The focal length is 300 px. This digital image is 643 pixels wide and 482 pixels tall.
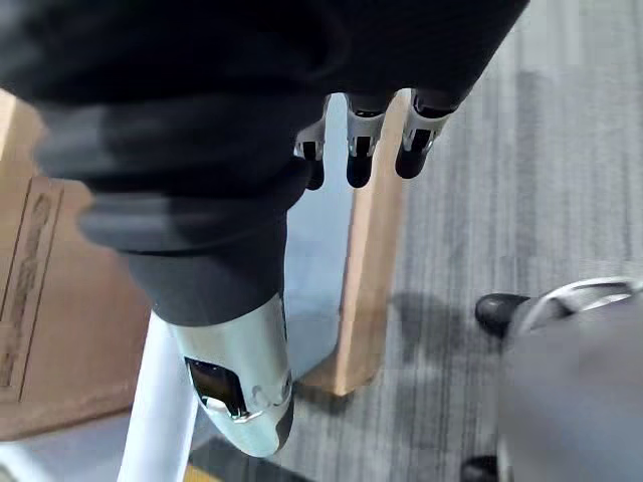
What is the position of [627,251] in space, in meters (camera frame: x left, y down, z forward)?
(-0.489, -0.002, 0.473)

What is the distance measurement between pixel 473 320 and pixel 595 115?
40.6cm

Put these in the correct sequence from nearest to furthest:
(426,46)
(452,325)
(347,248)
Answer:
(426,46) < (347,248) < (452,325)

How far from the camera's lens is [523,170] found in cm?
54.8

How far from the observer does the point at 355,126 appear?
5.57 inches

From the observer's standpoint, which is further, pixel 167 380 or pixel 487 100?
pixel 487 100

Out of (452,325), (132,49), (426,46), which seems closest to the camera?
(132,49)

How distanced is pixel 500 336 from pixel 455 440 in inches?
7.64

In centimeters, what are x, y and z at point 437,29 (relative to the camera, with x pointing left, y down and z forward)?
(-2.3, -4.2, 5.7)

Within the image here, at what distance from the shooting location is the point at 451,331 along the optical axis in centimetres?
55.1

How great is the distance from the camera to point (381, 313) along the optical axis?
1.992ft

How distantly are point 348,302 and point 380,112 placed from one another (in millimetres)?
346

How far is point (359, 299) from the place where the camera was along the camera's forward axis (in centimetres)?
46.4

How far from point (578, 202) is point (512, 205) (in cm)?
9.4

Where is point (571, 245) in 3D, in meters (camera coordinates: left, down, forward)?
(-0.422, -0.012, 0.504)

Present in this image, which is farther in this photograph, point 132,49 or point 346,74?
point 346,74

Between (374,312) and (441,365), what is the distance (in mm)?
153

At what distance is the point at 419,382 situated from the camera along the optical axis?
56.2cm

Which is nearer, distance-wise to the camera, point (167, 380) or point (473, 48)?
point (473, 48)

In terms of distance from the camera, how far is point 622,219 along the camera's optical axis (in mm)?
482

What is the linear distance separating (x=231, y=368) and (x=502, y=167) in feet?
2.099

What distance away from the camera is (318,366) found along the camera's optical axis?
0.445m

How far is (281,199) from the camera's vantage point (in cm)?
6.0
